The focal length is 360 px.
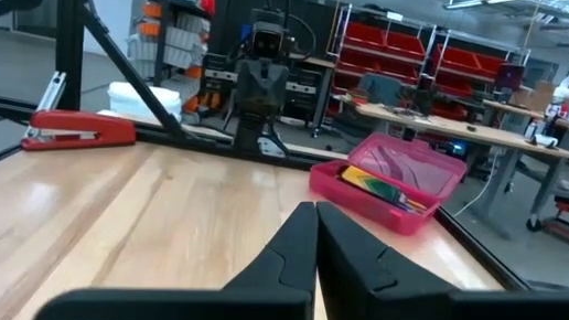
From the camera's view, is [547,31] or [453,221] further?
[547,31]

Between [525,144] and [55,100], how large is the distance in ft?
9.758

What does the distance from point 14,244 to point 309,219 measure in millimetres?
390

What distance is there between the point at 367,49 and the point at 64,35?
3880mm

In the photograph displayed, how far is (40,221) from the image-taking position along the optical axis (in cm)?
39.8

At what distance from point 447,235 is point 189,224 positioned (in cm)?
42.5

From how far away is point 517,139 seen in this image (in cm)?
276.7

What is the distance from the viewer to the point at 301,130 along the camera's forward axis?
389.0cm

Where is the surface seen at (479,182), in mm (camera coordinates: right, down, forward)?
(2060, 238, 3802)

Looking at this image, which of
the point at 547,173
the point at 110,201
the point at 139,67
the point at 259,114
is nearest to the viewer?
the point at 110,201

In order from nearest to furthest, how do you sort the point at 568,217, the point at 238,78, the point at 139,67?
the point at 238,78 → the point at 139,67 → the point at 568,217

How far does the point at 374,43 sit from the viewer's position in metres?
4.106

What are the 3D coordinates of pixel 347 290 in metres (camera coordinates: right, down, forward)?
(0.013, 0.026, 0.072)

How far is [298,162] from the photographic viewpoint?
0.753 meters

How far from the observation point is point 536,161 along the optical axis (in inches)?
125.79

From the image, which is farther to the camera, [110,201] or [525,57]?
[525,57]

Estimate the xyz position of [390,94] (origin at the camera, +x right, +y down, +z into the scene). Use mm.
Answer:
(975, -603, 3281)

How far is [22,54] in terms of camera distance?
4.352m

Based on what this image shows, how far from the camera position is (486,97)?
401.2cm

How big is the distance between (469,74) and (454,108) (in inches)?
26.91

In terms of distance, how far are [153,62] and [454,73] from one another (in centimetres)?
341.4

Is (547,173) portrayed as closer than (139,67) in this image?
No

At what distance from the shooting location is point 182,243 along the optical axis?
42.0 centimetres
